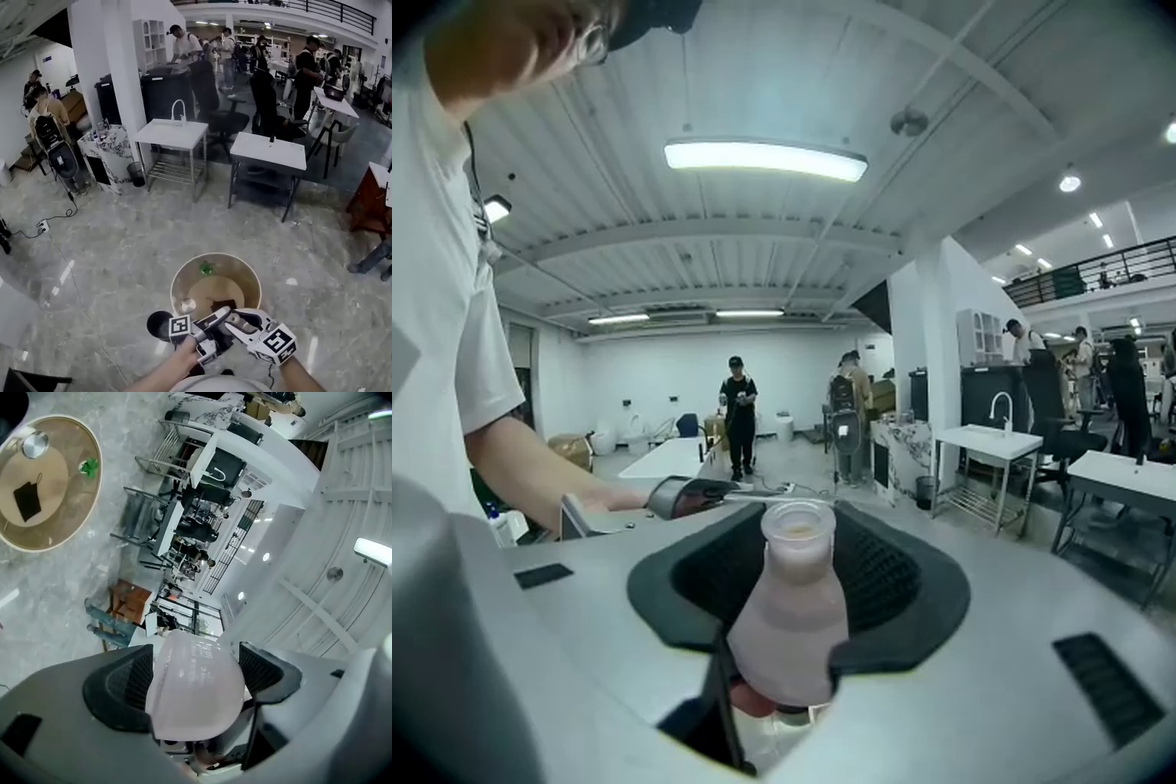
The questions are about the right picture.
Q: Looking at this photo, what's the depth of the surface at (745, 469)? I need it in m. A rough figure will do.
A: ~3.27 m
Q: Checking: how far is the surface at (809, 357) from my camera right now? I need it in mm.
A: ~5511 mm
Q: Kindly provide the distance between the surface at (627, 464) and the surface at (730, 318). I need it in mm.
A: ~3627 mm
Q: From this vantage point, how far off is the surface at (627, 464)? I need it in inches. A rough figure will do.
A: ~145 in
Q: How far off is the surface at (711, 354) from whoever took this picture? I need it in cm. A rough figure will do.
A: ~512 cm
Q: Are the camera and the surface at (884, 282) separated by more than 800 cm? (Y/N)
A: N
